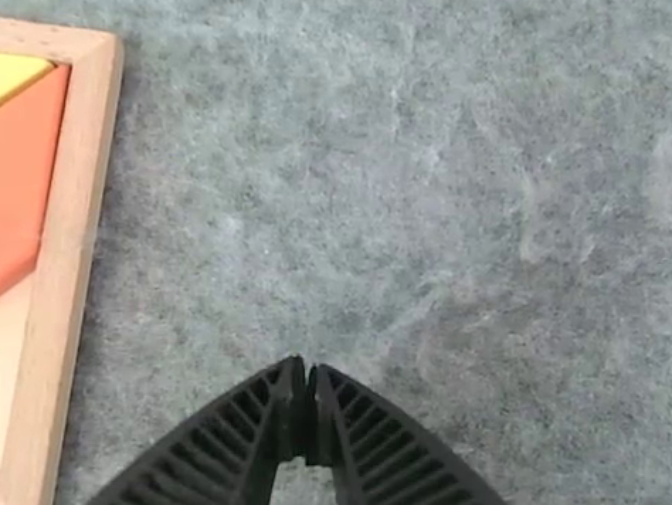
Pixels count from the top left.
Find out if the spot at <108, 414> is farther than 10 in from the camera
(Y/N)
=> N
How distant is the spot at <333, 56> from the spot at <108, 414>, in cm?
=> 11.4 cm
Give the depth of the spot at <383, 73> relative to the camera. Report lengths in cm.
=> 18.6 cm
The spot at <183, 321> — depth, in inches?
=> 6.5 in
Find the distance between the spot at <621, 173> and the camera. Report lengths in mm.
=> 186 mm
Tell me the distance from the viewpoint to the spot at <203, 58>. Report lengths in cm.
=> 18.0 cm
